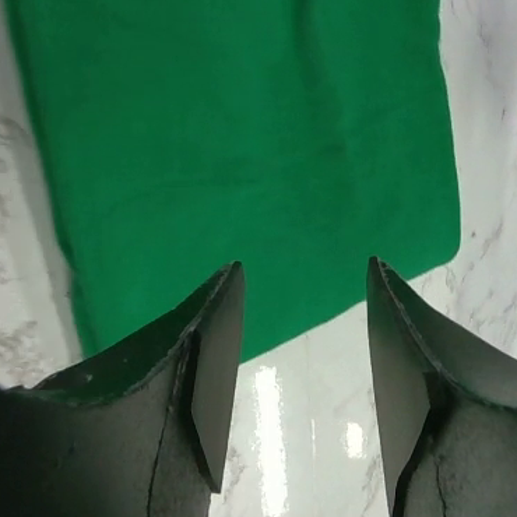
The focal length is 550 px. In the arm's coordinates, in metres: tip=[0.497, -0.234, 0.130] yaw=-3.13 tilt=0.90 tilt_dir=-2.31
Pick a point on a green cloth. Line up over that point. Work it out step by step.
Green cloth: at (234, 76)
Going straight down, the gripper lands at: (142, 199)
Offset right in the picture ≈ 0.046 m
Offset up in the picture ≈ 0.048 m
Picture right, in the arm's axes = (cos(yaw), sin(yaw)) = (cos(-3.13), sin(-3.13)) = (-1.000, -0.012)
Picture up, in the arm's axes = (-sin(yaw), cos(yaw)) = (0.012, -1.000)
Move = offset right × picture right + offset up × picture up = 0.046 × (-1.000, -0.012) + 0.048 × (0.012, -1.000) = (-0.045, -0.049) m
Goal = tip + move = (0.497, -0.234) + (-0.045, -0.049) = (0.452, -0.283) m
Length of the move = √((-0.045)² + (-0.049)²) = 0.067 m
Lined up before moving (within 0.02 m)? 0.067 ≥ 0.02, so no
